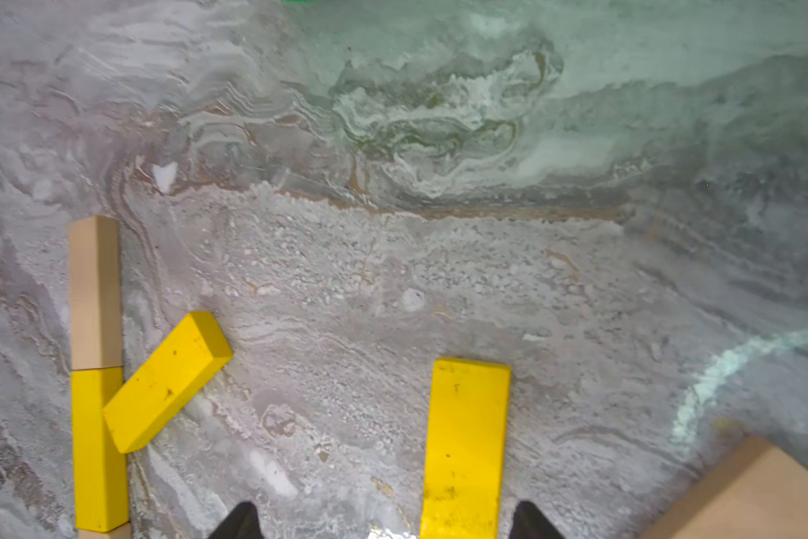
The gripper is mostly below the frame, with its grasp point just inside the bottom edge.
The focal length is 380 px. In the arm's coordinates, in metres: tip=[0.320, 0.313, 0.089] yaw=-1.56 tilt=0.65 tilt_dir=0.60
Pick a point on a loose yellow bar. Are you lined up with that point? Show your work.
Loose yellow bar: pixel (462, 480)
Spot straight below the gripper: (442, 454)
Gap right in the image: about 0.007 m
Gap up in the image: about -0.009 m
Image right, in the arm's axes = (cos(yaw), sin(yaw)) = (cos(-1.56), sin(-1.56)) = (0.011, -1.000)
Image up, in the arm's axes = (-sin(yaw), cos(yaw)) = (1.000, 0.011)
Move = gap right * image right + gap up * image up = 0.007 * (0.011, -1.000) + (-0.009) * (1.000, 0.011) = (-0.009, -0.007) m
Target = tip + move = (0.320, 0.313) + (-0.009, -0.007) = (0.311, 0.306) m
Distance to move = sqrt((-0.009)^2 + (-0.007)^2) = 0.011 m
Lined up (within 0.02 m)? 0.011 < 0.02, so yes
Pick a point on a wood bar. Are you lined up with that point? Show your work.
Wood bar: pixel (94, 294)
Spot straight below the gripper: (442, 454)
Gap right in the image: about -0.218 m
Gap up in the image: about 0.066 m
Image right, in the arm's axes = (cos(yaw), sin(yaw)) = (cos(-1.56), sin(-1.56)) = (0.011, -1.000)
Image up, in the arm's axes = (-sin(yaw), cos(yaw)) = (1.000, 0.011)
Move = gap right * image right + gap up * image up = -0.218 * (0.011, -1.000) + 0.066 * (1.000, 0.011) = (0.064, 0.219) m
Target = tip + move = (0.320, 0.313) + (0.064, 0.219) = (0.384, 0.532) m
Distance to move = sqrt(0.064^2 + 0.219^2) = 0.228 m
Lined up (within 0.02 m)? 0.228 >= 0.02, so no
